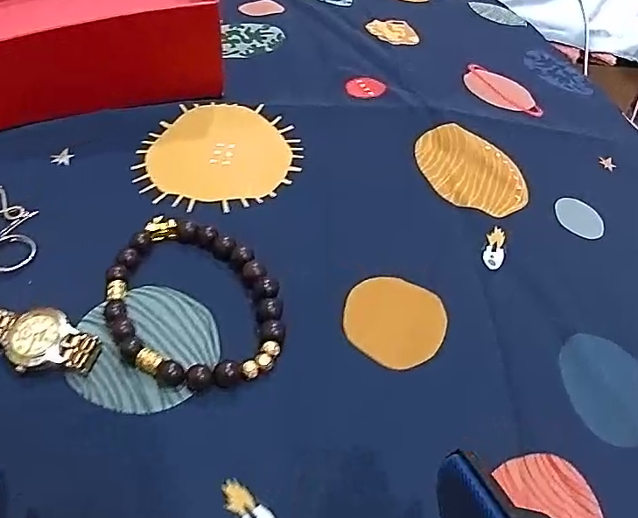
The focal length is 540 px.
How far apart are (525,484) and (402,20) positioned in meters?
0.302

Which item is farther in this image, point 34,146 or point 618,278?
point 34,146

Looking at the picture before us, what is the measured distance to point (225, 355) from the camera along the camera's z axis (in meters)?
0.158

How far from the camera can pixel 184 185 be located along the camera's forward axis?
208 millimetres

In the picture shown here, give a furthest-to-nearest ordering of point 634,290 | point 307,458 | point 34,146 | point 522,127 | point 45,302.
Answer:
point 522,127 > point 34,146 > point 634,290 > point 45,302 > point 307,458

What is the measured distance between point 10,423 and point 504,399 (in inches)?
5.86

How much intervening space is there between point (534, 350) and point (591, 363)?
0.89 inches

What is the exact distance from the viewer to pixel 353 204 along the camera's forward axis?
0.207 meters

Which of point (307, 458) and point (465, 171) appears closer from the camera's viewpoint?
point (307, 458)

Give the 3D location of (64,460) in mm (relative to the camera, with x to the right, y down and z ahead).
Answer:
(-69, 56, 130)

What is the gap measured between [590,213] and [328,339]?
0.453 feet

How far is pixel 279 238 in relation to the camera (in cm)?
19.2

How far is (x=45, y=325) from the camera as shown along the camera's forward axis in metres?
0.155

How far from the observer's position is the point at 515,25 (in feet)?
1.201

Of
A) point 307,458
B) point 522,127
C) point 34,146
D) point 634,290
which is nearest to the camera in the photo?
point 307,458

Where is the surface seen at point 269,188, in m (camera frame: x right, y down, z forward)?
(-0.019, -0.027, 0.210)

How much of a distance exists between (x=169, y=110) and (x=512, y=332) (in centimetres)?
17.6

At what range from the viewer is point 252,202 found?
20.4 cm

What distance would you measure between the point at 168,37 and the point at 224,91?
0.142ft

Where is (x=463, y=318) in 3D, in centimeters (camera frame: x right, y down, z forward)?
(4.8, 1.9, 17.5)

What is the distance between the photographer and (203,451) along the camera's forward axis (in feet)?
0.451

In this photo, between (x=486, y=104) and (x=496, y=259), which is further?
(x=486, y=104)

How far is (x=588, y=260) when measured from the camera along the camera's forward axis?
0.200m
